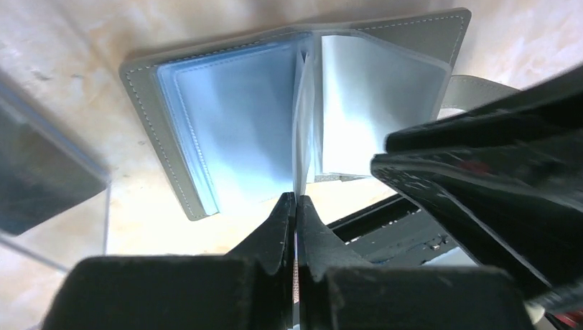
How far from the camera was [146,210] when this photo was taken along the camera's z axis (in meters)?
0.18

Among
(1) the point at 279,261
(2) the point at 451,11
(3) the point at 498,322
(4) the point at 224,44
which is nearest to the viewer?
(3) the point at 498,322

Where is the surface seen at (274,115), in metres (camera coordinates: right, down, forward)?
(-0.009, -0.026, 0.161)

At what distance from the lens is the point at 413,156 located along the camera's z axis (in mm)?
120

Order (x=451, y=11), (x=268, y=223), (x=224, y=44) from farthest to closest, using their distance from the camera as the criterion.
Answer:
(x=451, y=11) > (x=224, y=44) > (x=268, y=223)

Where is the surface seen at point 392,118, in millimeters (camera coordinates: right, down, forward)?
(56, -26, 170)

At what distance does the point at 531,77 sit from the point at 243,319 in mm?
273

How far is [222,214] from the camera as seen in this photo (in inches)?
7.95

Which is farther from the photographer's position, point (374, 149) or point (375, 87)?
point (374, 149)

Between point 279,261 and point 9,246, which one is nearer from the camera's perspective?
point 279,261

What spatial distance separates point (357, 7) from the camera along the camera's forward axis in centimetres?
14.3

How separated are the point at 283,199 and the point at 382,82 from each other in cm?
8.1

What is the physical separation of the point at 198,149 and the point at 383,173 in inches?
3.65

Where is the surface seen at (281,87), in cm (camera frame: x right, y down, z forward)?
(-0.5, -3.8, 15.2)

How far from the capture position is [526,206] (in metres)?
0.10

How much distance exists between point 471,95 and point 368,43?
0.272 ft

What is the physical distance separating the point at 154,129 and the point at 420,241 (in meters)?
0.29

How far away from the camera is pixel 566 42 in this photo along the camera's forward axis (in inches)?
8.23

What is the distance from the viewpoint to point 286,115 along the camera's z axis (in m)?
0.16

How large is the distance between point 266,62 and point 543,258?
0.419ft

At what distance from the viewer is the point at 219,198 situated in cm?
18.7

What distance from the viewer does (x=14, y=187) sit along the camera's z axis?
140 mm

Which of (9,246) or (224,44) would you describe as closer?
(224,44)
